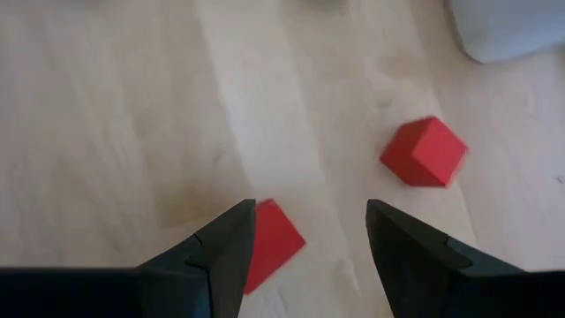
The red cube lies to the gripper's right.
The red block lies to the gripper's left.
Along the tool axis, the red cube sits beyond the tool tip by 0.051 metres.
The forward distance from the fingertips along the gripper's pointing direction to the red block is 0.020 metres.
